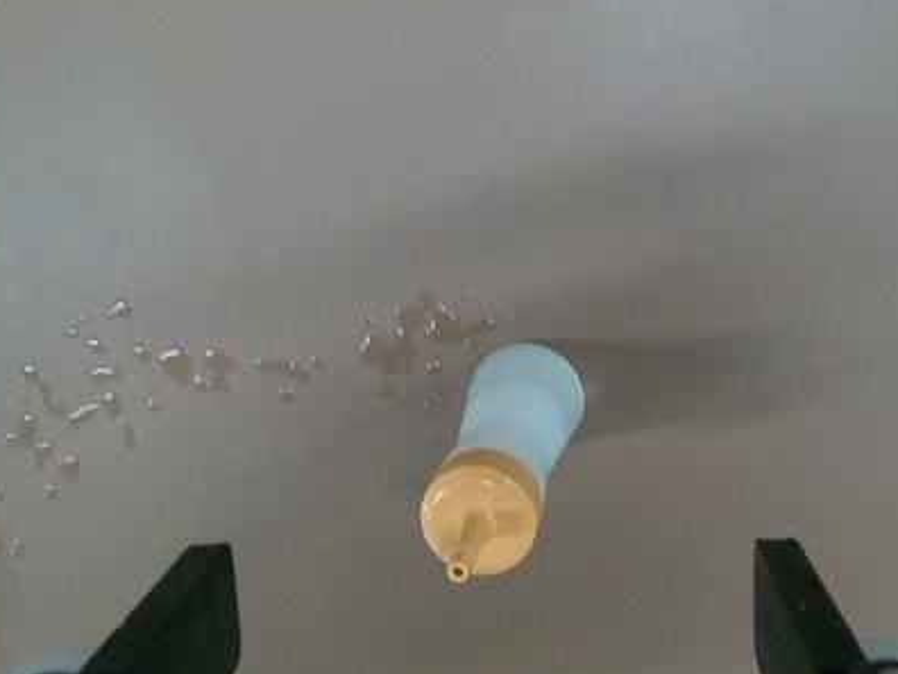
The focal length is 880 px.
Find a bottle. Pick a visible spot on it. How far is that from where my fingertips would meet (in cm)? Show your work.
Where the fingertips would meet: at (498, 552), depth ≈ 16.4 cm
Bottle: at (500, 457), depth ≈ 40.2 cm
Forward = object depth - fingertip depth = 40.2 - 16.4 = 23.8 cm
Right of the fingertips ≈ -1.5 cm
Down from the fingertips ≈ 4.3 cm
Total distance = sqrt(forward^2 + right^2 + down^2) = sqrt(23.8^2 + (-1.5)^2 + 4.3^2) = 24.2 cm
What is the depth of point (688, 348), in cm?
53.0
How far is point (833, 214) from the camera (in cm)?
50.6
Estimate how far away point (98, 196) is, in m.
0.557
